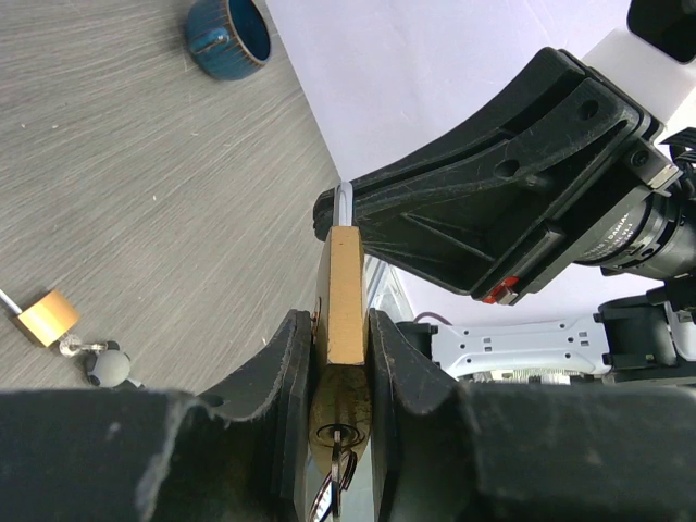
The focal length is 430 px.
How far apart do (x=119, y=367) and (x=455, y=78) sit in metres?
0.582

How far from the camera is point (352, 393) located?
10.8 centimetres

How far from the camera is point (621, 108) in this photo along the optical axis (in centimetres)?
14.2

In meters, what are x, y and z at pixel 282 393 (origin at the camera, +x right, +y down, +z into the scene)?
(-0.013, 0.025, 0.082)

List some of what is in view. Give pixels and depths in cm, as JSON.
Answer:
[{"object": "key", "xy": [336, 474], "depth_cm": 11.4}]

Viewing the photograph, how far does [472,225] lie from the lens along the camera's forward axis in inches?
7.39

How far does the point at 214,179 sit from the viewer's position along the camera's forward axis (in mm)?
455

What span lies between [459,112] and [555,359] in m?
0.392

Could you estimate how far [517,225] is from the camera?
0.177 metres

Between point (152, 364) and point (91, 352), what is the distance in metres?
0.054

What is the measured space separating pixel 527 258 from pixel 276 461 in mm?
142

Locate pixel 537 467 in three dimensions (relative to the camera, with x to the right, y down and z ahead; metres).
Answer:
(0.014, 0.015, 0.032)

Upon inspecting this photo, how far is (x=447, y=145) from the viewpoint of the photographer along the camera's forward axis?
0.172 metres

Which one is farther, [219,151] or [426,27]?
[426,27]

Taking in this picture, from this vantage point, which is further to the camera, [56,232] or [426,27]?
[426,27]

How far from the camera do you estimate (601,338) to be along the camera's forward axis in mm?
473

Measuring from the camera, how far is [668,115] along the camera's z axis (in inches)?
5.89
